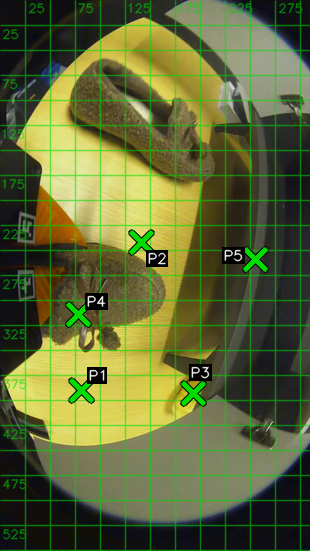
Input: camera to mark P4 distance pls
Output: 0.107m
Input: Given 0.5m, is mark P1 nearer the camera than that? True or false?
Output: True
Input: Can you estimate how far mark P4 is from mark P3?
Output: 0.378m
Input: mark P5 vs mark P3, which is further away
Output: Mark P3
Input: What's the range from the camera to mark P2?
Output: 0.226m
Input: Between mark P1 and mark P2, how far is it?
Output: 0.254m
